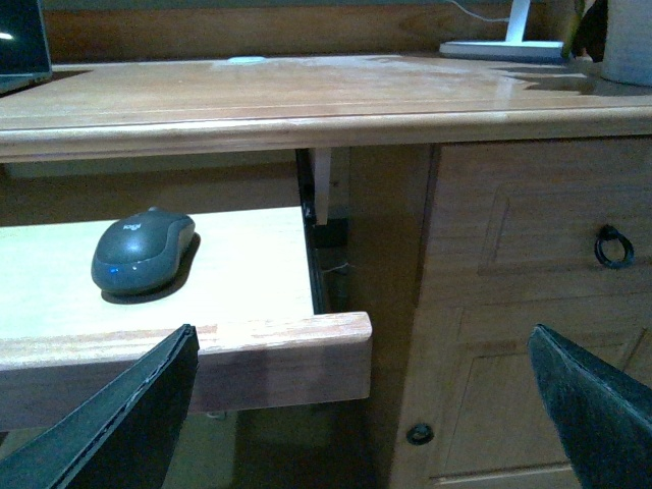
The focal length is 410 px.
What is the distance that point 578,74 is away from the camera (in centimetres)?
53.8

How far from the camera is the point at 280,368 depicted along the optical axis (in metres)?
0.21

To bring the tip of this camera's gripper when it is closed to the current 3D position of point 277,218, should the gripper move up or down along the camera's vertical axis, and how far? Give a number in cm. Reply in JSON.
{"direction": "up", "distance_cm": 4.9}

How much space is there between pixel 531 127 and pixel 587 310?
0.889 ft

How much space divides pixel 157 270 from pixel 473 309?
0.37m

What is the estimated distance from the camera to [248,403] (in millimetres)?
211

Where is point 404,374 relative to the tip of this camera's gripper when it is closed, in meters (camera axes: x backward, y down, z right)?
(-0.448, 0.147, 0.098)

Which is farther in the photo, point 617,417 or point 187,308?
point 187,308

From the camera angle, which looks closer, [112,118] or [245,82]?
[112,118]

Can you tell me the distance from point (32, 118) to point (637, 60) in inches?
25.02

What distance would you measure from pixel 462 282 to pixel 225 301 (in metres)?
0.30

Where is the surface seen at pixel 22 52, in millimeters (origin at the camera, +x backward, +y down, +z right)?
(-511, -250, -385)

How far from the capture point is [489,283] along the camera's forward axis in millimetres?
465

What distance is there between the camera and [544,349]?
0.10 meters

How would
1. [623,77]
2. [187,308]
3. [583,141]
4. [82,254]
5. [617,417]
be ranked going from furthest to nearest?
[623,77] → [583,141] → [82,254] → [187,308] → [617,417]

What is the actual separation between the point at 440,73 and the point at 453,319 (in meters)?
0.33

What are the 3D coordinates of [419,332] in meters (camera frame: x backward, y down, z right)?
(-0.499, 0.102, 0.114)

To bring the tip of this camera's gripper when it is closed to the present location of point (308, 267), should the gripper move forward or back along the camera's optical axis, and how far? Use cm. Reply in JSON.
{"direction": "forward", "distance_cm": 18.6}

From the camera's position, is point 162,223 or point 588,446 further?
point 162,223

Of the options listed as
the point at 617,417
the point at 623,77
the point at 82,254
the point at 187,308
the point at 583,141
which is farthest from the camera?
the point at 623,77

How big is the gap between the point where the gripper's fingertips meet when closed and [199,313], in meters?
0.17

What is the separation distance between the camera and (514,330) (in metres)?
0.51

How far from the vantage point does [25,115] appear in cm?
36.1

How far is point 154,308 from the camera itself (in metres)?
0.25

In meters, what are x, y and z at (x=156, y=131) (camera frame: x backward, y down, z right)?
(-0.323, -0.094, -0.136)

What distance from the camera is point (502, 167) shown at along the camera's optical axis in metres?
0.39
